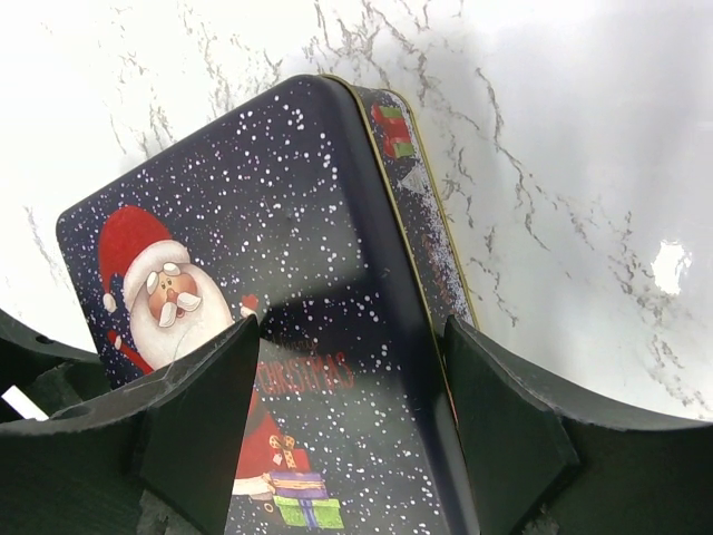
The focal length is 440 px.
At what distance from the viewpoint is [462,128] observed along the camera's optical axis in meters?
0.164

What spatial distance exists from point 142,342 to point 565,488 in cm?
17.7

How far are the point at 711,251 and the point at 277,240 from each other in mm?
138

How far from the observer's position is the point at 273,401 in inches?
6.32

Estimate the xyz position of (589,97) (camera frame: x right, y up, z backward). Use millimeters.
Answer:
(77, 56, -141)

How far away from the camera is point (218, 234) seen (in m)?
0.155

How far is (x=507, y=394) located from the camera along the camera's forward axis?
9.0cm

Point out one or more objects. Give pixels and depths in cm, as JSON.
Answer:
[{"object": "lid", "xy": [351, 328], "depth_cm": 13.5}]

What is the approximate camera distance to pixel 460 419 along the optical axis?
127 mm

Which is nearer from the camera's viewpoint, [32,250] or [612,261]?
[612,261]

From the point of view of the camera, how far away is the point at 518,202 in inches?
6.35

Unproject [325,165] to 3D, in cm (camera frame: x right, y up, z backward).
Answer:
(-0.8, 3.0, -12.7)

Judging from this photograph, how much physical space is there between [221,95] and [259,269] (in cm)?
11.9

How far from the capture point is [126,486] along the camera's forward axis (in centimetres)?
6.4

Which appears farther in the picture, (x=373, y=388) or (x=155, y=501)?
(x=373, y=388)

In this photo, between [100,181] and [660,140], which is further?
[100,181]

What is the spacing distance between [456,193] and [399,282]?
61 millimetres

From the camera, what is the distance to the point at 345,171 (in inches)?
4.93
